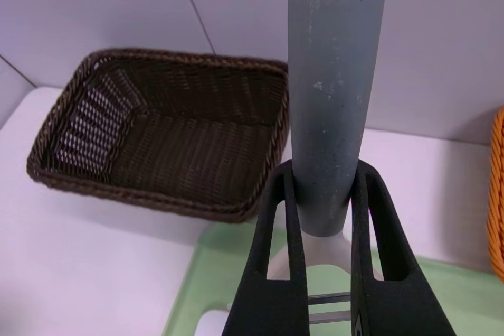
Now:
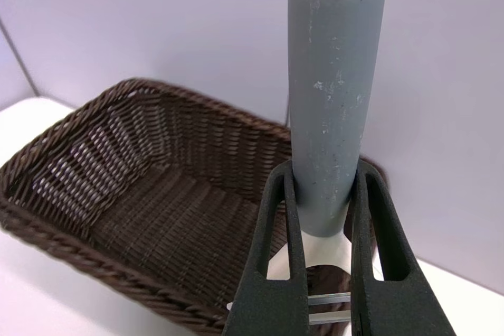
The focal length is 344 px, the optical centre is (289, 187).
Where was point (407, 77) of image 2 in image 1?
out of view
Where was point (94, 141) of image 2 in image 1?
[84, 112]
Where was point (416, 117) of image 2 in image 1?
hidden
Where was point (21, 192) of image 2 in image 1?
[51, 162]
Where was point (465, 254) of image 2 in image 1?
[388, 114]
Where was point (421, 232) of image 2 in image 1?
hidden
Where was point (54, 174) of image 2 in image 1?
[66, 144]
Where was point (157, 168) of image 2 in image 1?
[141, 117]
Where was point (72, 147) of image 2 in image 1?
[70, 122]
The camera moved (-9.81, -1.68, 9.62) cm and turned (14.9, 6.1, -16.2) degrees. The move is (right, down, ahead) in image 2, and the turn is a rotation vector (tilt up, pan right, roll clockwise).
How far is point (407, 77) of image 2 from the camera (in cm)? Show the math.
In image 1: out of view, so can't triangulate
Depth by eye ≈ 25.2 cm
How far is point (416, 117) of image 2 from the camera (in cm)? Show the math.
In image 1: hidden, so can't triangulate
Depth by eye ≈ 27.0 cm
